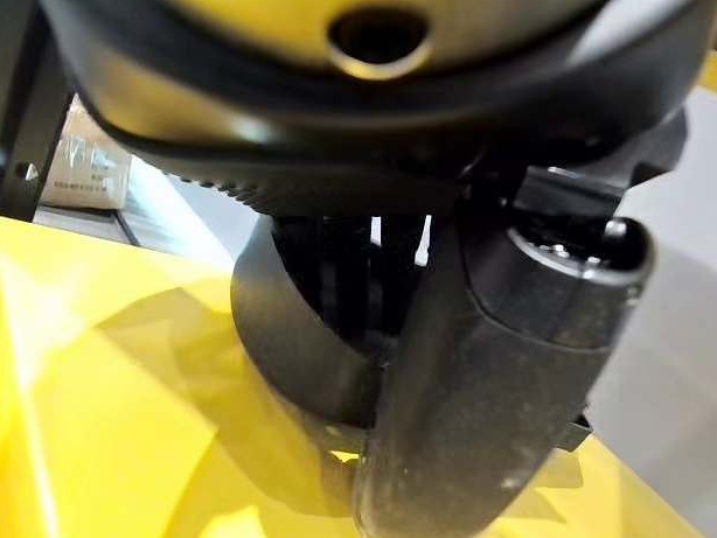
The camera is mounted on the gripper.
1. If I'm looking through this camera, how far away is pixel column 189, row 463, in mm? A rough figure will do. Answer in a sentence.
Pixel column 189, row 463 sits about 87 mm away.
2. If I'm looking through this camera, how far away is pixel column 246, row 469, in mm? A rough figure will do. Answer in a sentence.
Pixel column 246, row 469 sits about 92 mm away.
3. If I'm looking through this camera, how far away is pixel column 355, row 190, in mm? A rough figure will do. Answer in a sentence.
Pixel column 355, row 190 sits about 66 mm away.
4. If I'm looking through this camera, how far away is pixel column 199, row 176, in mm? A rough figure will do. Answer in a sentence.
Pixel column 199, row 176 sits about 67 mm away.
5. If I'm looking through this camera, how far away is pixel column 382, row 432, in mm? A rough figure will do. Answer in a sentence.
Pixel column 382, row 432 sits about 75 mm away.
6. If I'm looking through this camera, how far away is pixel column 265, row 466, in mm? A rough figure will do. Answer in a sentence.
Pixel column 265, row 466 sits about 94 mm away.
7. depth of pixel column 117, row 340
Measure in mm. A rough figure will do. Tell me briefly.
Approximately 106 mm.
